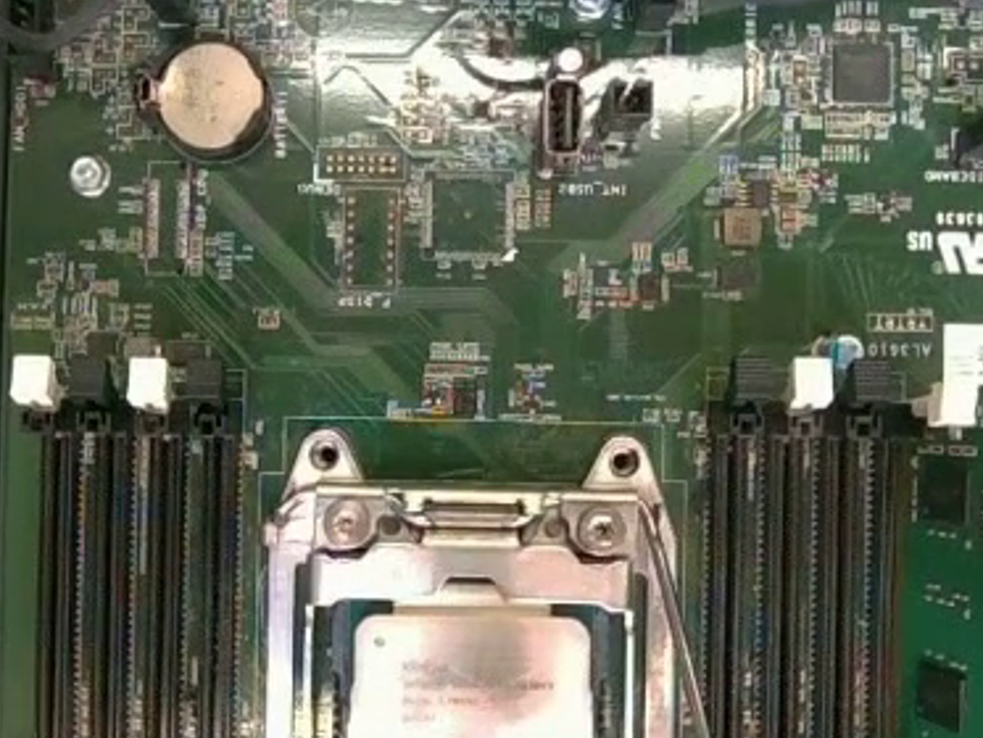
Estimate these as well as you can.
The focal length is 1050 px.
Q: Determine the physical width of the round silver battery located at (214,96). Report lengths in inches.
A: 1.0 inches or so.
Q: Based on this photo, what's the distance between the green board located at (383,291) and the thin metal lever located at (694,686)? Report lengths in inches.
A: About 3.7 inches.
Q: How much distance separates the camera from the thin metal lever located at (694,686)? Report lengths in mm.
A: 192 millimeters.
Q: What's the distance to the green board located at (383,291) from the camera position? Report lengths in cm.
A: Roughly 19.8 centimeters.
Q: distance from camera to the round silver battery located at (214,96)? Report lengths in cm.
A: Close to 19.3 centimeters.
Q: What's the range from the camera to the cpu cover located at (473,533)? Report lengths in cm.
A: Roughly 19.1 centimeters.
